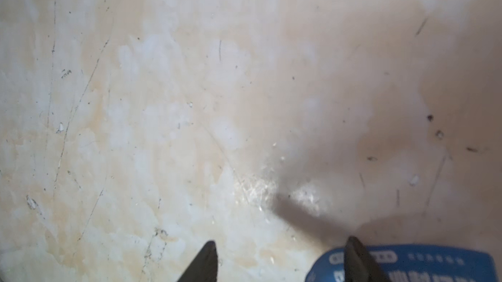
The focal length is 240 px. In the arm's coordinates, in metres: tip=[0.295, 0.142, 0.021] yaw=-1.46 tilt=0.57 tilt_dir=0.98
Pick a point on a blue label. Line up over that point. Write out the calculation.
Blue label: pixel (444, 278)
Spot straight below the gripper: (295, 235)
Gap right in the image ~ 0.057 m
Gap up in the image ~ 0.002 m
Image right, in the arm's axes = (cos(yaw), sin(yaw)) = (cos(-1.46), sin(-1.46)) = (0.111, -0.994)
Image up, in the arm's axes = (-sin(yaw), cos(yaw)) = (0.994, 0.111)
Move = gap right * image right + gap up * image up = 0.057 * (0.111, -0.994) + 0.002 * (0.994, 0.111) = (0.008, -0.056) m
New position = tip + move = (0.295, 0.142) + (0.008, -0.056) = (0.303, 0.086) m
Distance to move = sqrt(0.008**2 + (-0.056)**2) = 0.057 m
Lined up to begin with (within 0.02 m)? 0.057 >= 0.02, so no
